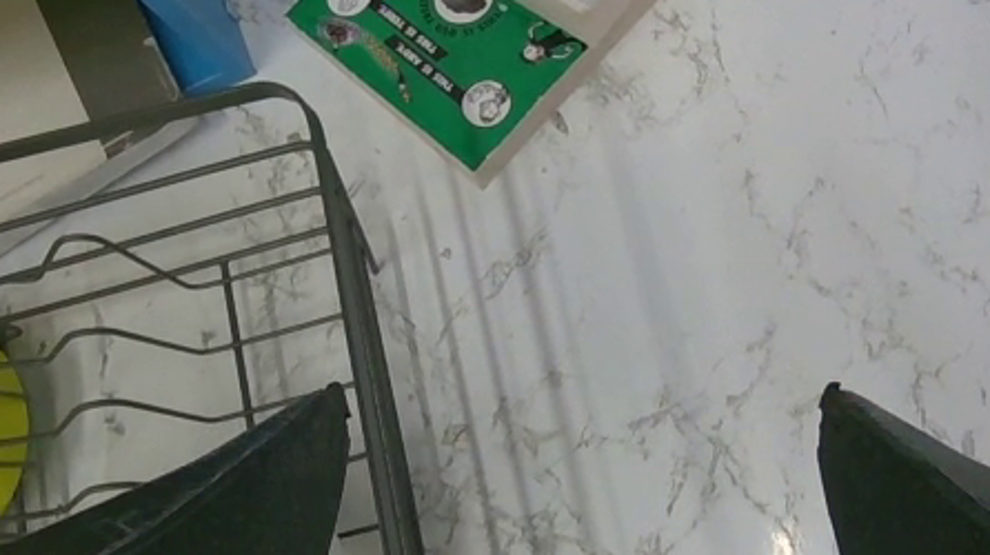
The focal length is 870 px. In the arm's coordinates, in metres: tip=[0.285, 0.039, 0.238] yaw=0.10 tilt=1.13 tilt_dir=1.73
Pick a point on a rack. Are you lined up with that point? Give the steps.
Rack: pixel (163, 309)
Going straight down, the gripper lands at: (657, 477)
Offset right in the picture: about -0.231 m
Offset up in the picture: about 0.079 m
Picture right, in the arm's axes = (cos(yaw), sin(yaw)) = (cos(0.10), sin(0.10)) = (0.995, 0.100)
Picture up, in the arm's axes = (-sin(yaw), cos(yaw)) = (-0.100, 0.995)
Move = offset right * picture right + offset up * picture up = -0.231 * (0.995, 0.100) + 0.079 * (-0.100, 0.995) = (-0.238, 0.056) m
Target = tip + move = (0.285, 0.039) + (-0.238, 0.056) = (0.047, 0.095) m
Length of the move = sqrt((-0.238)^2 + 0.056^2) = 0.244 m
Lined up (within 0.02 m)? 0.244 >= 0.02, so no
